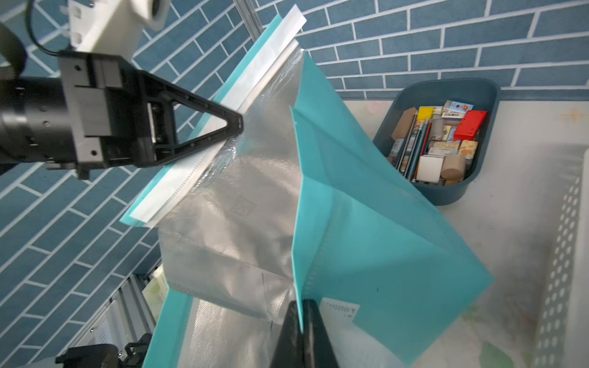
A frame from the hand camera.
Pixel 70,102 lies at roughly 13.4 centimeters from the camera.
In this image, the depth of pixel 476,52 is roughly 40.1 centimeters.
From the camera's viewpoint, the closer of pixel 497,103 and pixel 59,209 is pixel 497,103.
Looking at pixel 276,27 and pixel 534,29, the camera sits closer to pixel 276,27.
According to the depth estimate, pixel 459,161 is 32.7 centimeters from the camera.
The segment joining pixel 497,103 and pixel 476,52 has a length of 13.8 centimeters.
